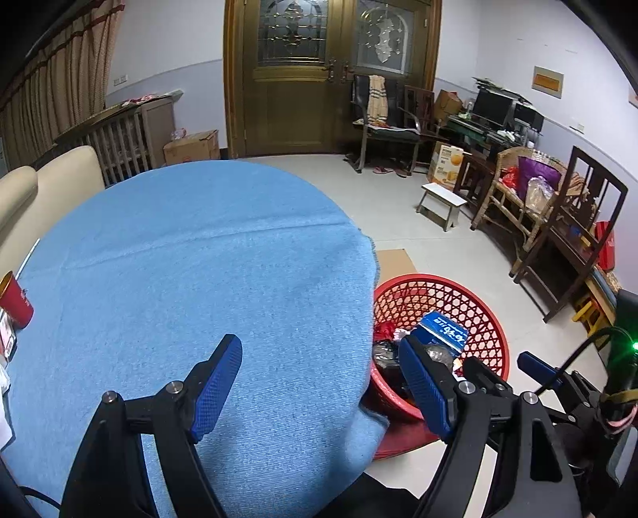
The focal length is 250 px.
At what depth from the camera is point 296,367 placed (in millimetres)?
206

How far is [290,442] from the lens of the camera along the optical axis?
0.16m

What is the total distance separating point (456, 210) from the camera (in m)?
1.45

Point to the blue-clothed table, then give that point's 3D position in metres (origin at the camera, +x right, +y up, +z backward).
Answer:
[191,271], at (-0.161, 0.002, -0.283)

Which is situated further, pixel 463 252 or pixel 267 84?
pixel 267 84

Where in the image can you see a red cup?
(15,300)

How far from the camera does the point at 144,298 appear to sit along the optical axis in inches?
9.71

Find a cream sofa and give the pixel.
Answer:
[48,187]

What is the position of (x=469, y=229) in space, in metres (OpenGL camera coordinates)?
(1.138, 0.328, -1.562)

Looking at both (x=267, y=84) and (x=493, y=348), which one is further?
(x=267, y=84)

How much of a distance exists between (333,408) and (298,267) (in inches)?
6.73

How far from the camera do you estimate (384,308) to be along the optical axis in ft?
1.25

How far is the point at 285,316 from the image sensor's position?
0.804ft

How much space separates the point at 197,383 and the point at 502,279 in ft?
5.33

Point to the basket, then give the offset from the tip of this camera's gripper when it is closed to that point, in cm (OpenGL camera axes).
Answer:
(471, 295), offset (26.0, -0.2, -22.4)

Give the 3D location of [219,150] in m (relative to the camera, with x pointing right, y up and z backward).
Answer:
(-1.038, 1.294, -2.201)

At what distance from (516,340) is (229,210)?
1322 mm

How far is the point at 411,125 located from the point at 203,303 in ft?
8.66

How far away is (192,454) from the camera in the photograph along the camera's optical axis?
0.150ft

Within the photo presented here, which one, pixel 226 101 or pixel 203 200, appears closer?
pixel 203 200

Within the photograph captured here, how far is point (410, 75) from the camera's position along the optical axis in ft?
6.23

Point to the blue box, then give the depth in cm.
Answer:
(445, 330), 36.1 cm
